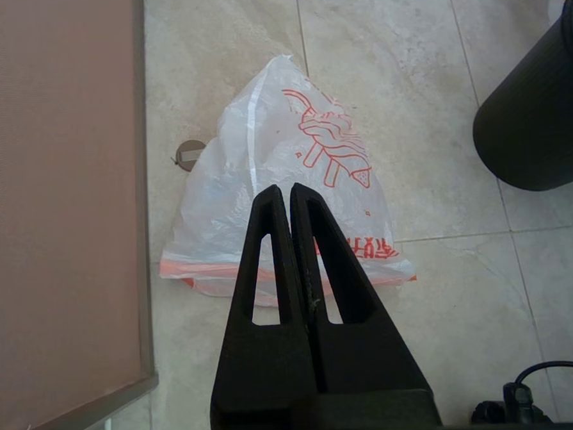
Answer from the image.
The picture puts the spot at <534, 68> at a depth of 23 in.
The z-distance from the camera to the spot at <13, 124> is 13 in.
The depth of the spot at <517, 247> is 29 in.
